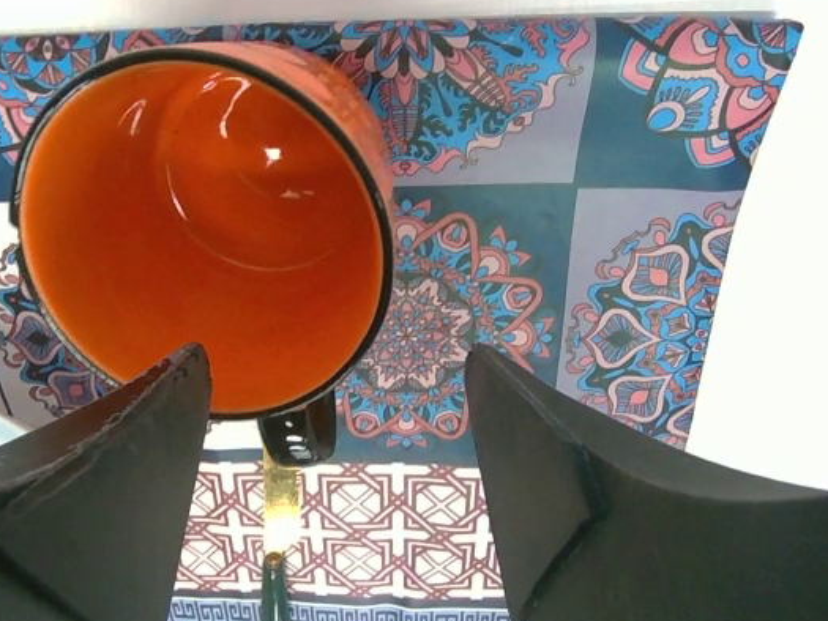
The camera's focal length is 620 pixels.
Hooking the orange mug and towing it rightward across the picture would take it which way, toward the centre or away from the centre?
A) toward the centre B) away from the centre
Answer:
A)
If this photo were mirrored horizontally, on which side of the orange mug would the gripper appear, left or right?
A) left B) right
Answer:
A)
